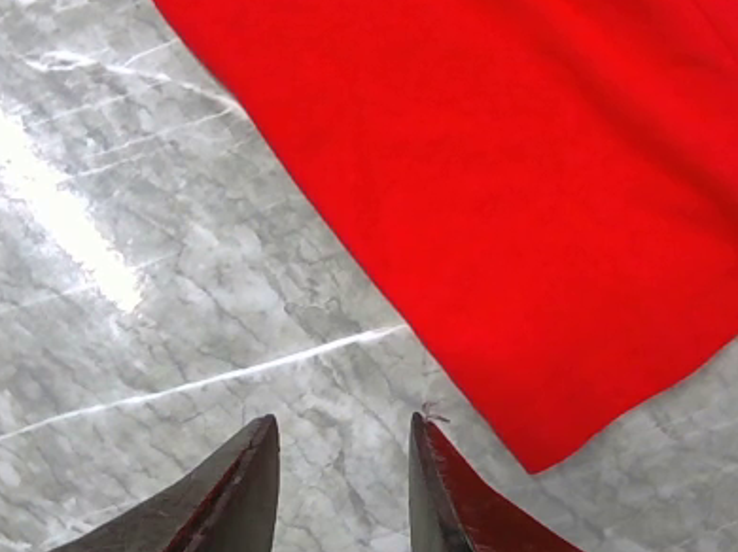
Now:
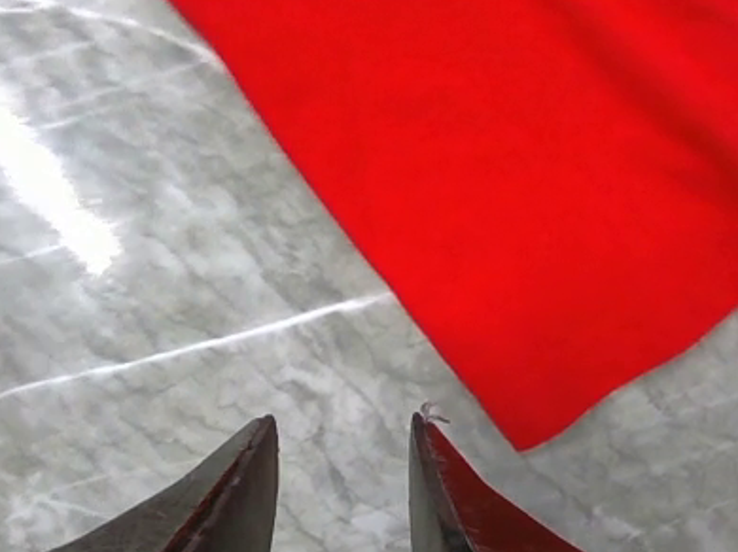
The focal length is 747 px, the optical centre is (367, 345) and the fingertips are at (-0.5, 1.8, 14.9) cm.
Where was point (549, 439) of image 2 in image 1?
[560, 462]
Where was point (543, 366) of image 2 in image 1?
[552, 392]
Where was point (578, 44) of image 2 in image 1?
[576, 90]
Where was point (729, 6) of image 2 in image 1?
[719, 53]
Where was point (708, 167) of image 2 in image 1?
[705, 202]
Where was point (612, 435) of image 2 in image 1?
[620, 458]
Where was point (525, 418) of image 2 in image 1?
[535, 442]
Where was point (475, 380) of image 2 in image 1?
[487, 406]
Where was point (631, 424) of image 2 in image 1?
[638, 447]
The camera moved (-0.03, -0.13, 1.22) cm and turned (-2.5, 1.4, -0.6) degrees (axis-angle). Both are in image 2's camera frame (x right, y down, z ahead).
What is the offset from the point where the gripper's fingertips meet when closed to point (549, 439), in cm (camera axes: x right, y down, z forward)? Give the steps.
In image 1: (560, 462)
Lens distortion: small
Without the rotation = (560, 462) rotated by (2.5, -1.4, 0.6) degrees = (539, 430)
Disparity in x = 539 - 549 = -10 px
Pixels from centre = 539 - 367 = 172 px
Depth = (focal length × move right - pixels from centre × move ahead) / disparity = (747 × (-0.03) - 172 × 1.22) / (-10) = (-22.41 - 209.84) / (-10) = -232.25 / (-10) = 23.2 cm
Right of the camera = (x - centre x) × depth / focal length = (549 - 367) × 23.2 / 747 = 5.7 cm
Down from the camera = (y - centre y) × depth / focal length = (439 - 345) × 23.2 / 747 = 2.9 cm
From the fingertips = (right, down, depth) - fingertips = (5.7, 2.9, 23.2) - (-0.5, 1.8, 14.9) = (6.2, 1.1, 8.3) cm
Would closing now pinch that exact spot? no
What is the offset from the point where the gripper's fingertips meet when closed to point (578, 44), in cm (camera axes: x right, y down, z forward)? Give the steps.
In image 1: (576, 90)
Lens distortion: small, but the shift is too small to rely on once the turn is undone
Depth ≈ 20.6 cm
Right of the camera = (x - centre x) × depth / focal length = (578 - 367) × 20.6 / 747 = 5.8 cm
Down from the camera = (y - centre y) × depth / focal length = (44 - 345) × 20.6 / 747 = -8.3 cm
From the fingertips = (right, down, depth) - fingertips = (5.8, -8.3, 20.6) - (-0.5, 1.8, 14.9) = (6.3, -10.1, 5.7) cm
Would closing now pinch that exact spot? no
